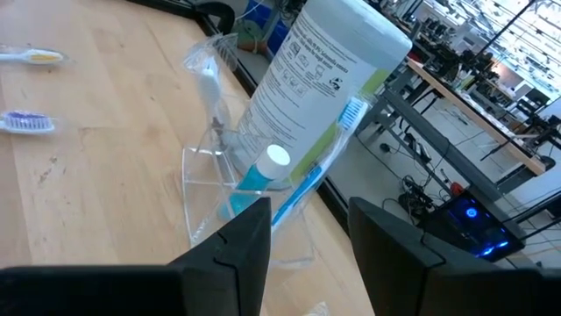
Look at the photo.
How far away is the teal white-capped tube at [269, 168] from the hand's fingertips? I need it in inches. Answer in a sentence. I'd put it at 5 inches.
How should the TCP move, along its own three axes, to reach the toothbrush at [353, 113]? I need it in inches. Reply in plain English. To get to the toothbrush at [353, 113]: 2 inches to the right, 0 inches up and 5 inches forward.
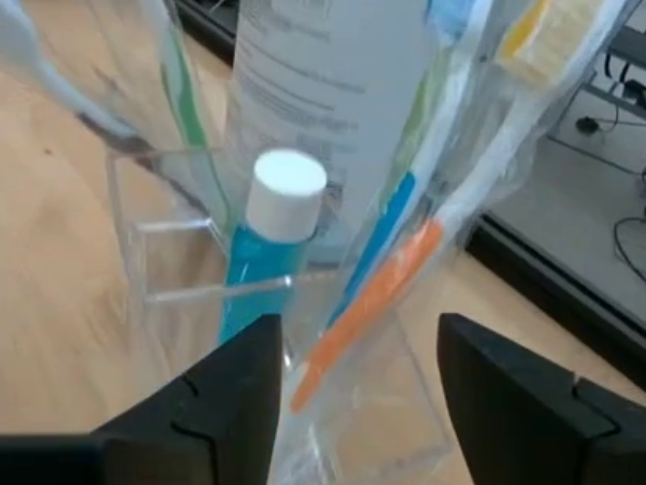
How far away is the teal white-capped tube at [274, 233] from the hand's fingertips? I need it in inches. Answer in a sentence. I'd put it at 2 inches.
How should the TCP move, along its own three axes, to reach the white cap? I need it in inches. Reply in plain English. To get to the white cap: 1 inch to the left, 1 inch up and 2 inches forward.
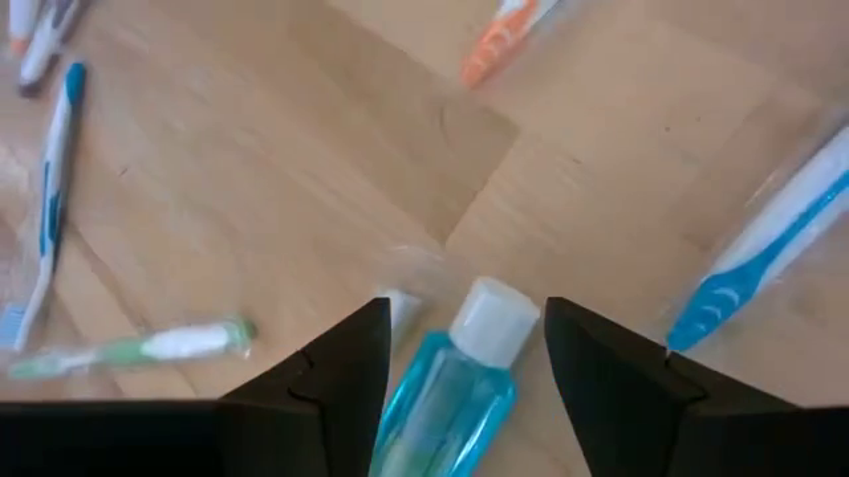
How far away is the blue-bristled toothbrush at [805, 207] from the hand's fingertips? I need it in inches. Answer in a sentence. I'd put it at 3 inches.
